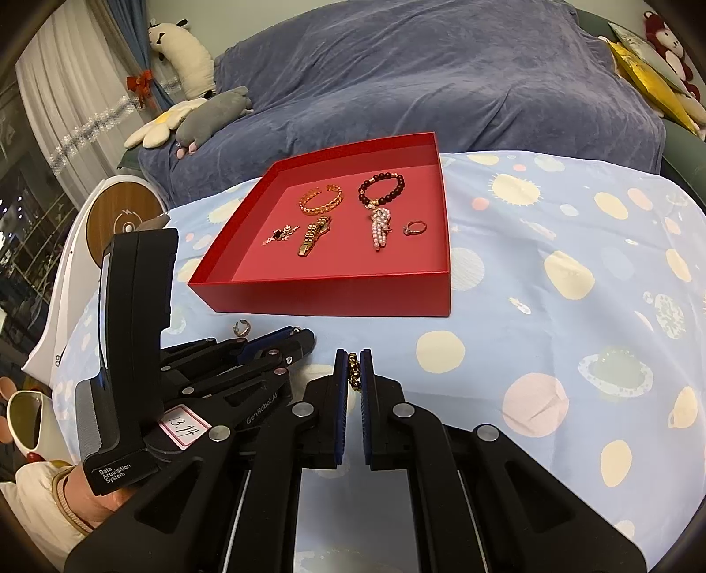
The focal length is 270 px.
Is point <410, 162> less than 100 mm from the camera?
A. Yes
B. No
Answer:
B. No
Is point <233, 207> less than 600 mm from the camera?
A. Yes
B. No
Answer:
A. Yes
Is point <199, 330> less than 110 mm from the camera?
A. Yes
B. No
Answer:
B. No
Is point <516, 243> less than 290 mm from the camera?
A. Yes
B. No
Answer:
A. Yes
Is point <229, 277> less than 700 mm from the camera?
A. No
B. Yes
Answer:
B. Yes
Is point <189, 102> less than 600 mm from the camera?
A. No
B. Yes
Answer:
A. No
